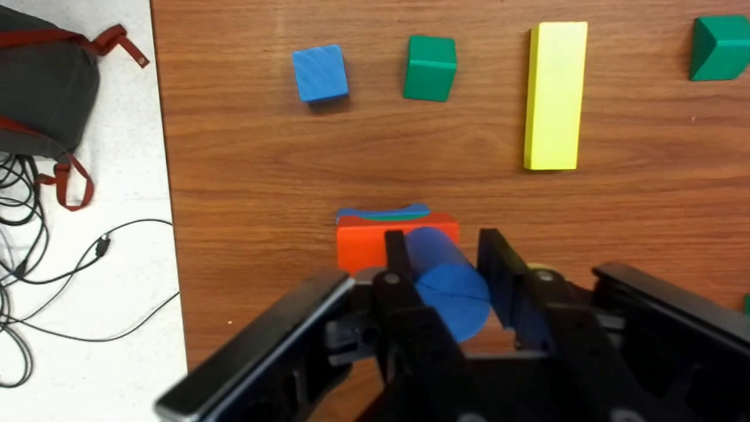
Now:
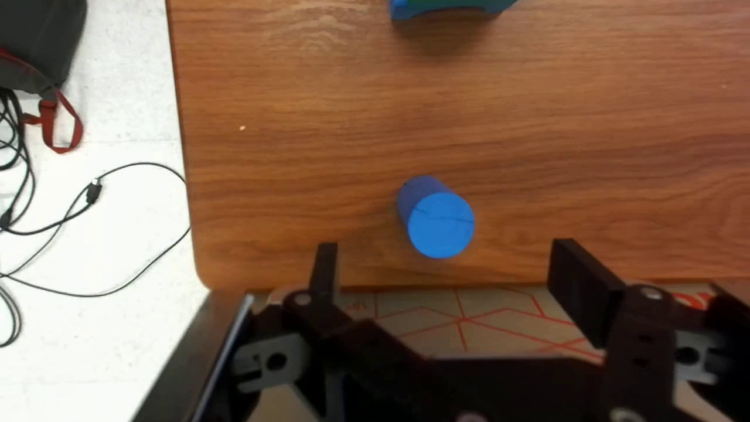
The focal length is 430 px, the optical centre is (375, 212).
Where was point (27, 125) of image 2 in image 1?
[42, 185]
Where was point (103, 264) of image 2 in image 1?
[110, 311]
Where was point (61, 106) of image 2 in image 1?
[74, 169]
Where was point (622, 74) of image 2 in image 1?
hidden
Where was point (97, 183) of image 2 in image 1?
[106, 237]
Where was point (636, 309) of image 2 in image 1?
on the gripper
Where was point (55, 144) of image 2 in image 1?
[68, 202]
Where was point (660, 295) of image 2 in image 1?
on the gripper
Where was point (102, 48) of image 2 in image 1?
[113, 116]
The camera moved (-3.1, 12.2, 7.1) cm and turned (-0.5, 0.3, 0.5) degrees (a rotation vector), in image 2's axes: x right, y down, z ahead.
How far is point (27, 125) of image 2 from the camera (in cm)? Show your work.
Same point in image 1: (42, 185)
Lens distortion: small
With the camera's turn undone = (42, 185) rotated by (0.5, -0.3, -0.5) degrees = (38, 184)
Disparity in y = 184 − 125 = 59 px
Pixels from centre = 184 − 212 = -28 px
Depth = (focal length × move down − pixels from centre × move ahead) ÷ disparity = (430 × 12.2 − (-28) × 7.1) ÷ 59 = (5246 − (-198.8)) ÷ 59 = 5444.8 ÷ 59 = 92.3 cm
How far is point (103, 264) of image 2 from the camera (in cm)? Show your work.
Same point in image 1: (110, 311)
Lens distortion: small
With the camera's turn undone = (110, 311) rotated by (0.5, -0.3, -0.5) degrees = (108, 310)
Disparity in y = 310 − 264 = 46 px
Pixels from centre = 310 − 212 = 98 px
Depth = (focal length × move down − pixels from centre × move ahead) ÷ disparity = (430 × 12.2 − 98 × 7.1) ÷ 46 = (5246 − 695.8) ÷ 46 = 4550.2 ÷ 46 = 98.9 cm
